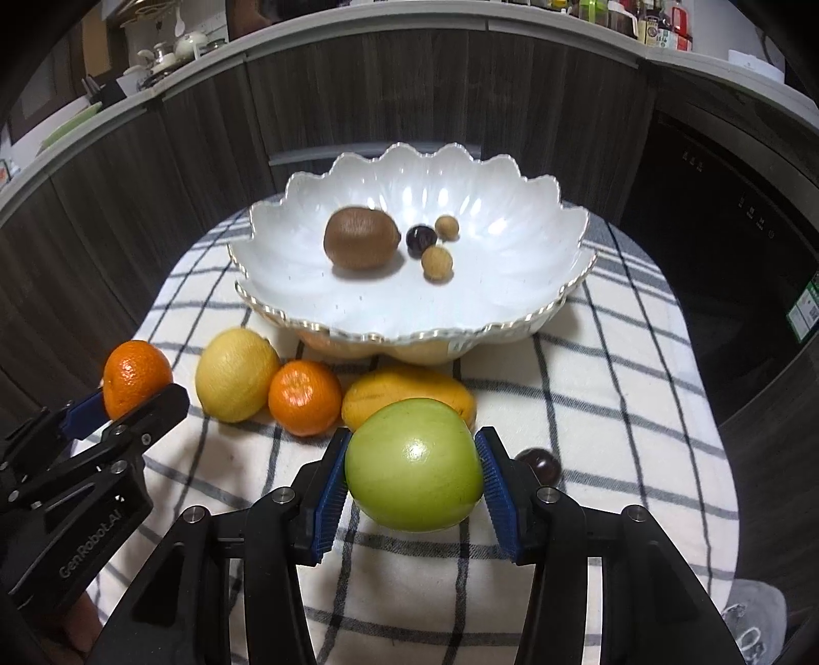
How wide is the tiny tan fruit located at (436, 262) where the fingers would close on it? 2.4 centimeters
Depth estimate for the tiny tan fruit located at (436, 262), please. 23.7 centimeters
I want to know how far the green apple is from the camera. 8.4 centimeters
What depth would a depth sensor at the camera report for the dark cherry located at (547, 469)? 14.6 centimeters
